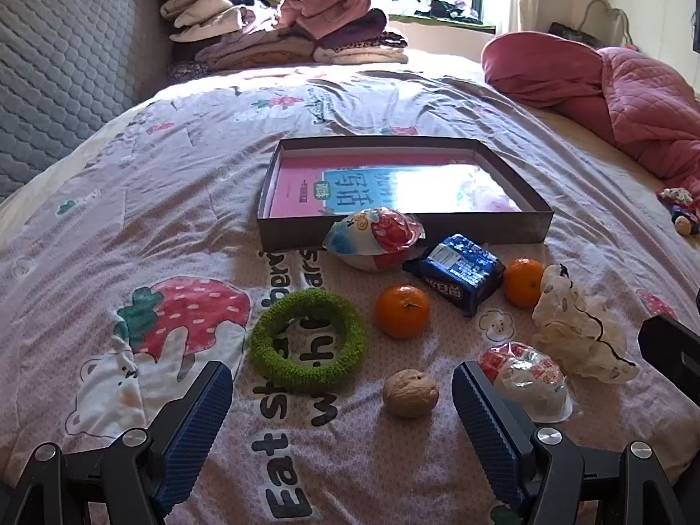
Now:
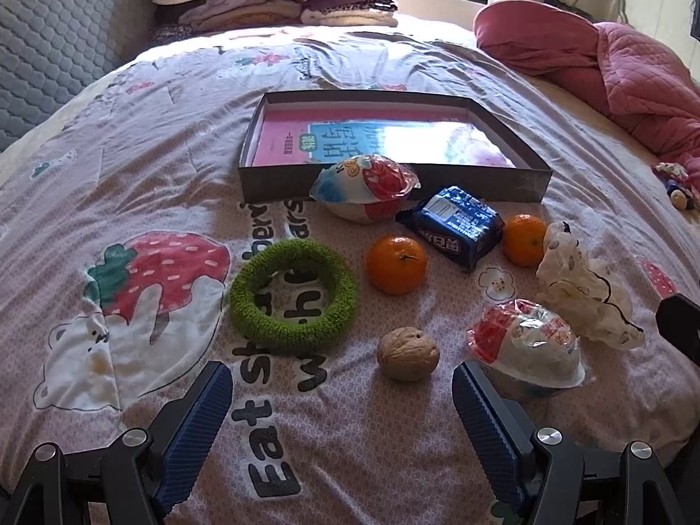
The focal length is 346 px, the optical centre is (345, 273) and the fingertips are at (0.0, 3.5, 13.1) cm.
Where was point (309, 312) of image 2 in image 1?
[322, 355]
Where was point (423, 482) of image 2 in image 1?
[422, 507]
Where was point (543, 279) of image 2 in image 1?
[538, 320]
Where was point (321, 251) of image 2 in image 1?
[333, 300]
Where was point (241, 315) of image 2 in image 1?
[261, 358]
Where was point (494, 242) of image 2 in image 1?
[495, 286]
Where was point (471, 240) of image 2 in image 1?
[472, 286]
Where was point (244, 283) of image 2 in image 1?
[263, 329]
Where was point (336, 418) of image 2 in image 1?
[345, 450]
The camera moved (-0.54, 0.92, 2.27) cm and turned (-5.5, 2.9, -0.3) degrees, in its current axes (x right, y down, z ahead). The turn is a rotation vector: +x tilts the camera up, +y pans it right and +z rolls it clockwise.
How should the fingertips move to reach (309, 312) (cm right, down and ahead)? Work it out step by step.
In image 1: (322, 355)
Lens distortion: small
Without the rotation = (322, 355) rotated by (5.5, -2.9, 0.3) degrees = (305, 321)
Shift in y = 321 − 312 = 9 px, too small to triangulate
Estimated depth ≈ 21.2 cm
Right of the camera = (x − centre x) × depth ÷ focal length = (309 − 345) × 21.2 ÷ 346 = -2.2 cm
Down from the camera = (y − centre y) × depth ÷ focal length = (312 − 273) × 21.2 ÷ 346 = 2.4 cm
Offset = (right, down, depth) − fingertips = (-2.2, 2.4, 21.2) − (0.0, 3.5, 13.1) = (-2.2, -1.1, 8.1) cm
Would closing now pinch that exact spot? no
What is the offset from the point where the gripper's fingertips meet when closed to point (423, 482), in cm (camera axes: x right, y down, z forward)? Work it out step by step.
In image 1: (422, 507)
Lens distortion: too large to triangulate
Estimated depth ≈ 14.8 cm
Right of the camera ≈ 3.9 cm
Down from the camera ≈ 10.5 cm
Offset = (right, down, depth) − fingertips = (3.9, 10.5, 14.8) − (0.0, 3.5, 13.1) = (3.9, 7.0, 1.7) cm
Would closing now pinch that exact spot? no
